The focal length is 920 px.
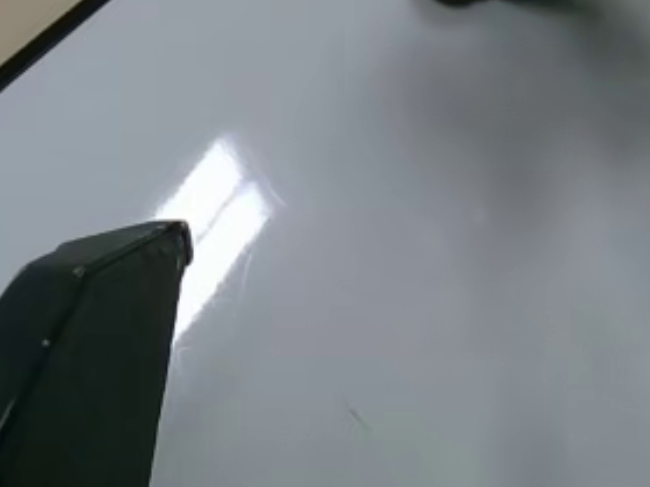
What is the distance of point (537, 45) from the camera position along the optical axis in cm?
28.6

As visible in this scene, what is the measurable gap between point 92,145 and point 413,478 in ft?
0.344

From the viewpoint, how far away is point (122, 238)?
0.097 metres

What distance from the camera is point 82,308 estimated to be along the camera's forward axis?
0.251ft

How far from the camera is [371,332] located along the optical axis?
0.222 meters

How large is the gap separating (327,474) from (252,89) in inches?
3.92

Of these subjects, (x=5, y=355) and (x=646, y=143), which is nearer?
(x=5, y=355)

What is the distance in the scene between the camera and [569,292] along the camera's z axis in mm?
246

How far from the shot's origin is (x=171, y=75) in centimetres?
23.4

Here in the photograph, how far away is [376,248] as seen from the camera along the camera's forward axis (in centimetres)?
23.3

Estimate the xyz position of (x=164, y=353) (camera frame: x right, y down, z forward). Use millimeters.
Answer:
(-17, 11, 100)

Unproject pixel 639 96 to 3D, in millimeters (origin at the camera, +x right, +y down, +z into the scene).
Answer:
(104, -48, 292)

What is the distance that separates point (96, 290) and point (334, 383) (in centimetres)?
13.8

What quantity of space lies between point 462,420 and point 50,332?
0.524ft

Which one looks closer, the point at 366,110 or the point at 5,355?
the point at 5,355

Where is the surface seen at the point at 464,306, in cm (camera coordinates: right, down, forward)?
(3.6, 1.6, 23.3)

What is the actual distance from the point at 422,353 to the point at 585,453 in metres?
0.047

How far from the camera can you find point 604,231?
0.261m

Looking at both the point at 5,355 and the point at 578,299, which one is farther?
the point at 578,299

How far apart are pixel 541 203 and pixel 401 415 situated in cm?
8.0

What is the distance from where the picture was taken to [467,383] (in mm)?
224
